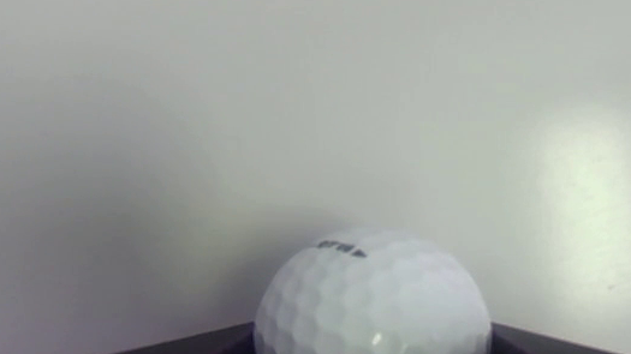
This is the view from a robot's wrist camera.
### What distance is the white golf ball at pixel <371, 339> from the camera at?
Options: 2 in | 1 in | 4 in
4 in

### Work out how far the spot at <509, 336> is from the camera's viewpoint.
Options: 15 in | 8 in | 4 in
4 in

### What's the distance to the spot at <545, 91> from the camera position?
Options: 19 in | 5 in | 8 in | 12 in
5 in

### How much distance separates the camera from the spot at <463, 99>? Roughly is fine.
5 in.

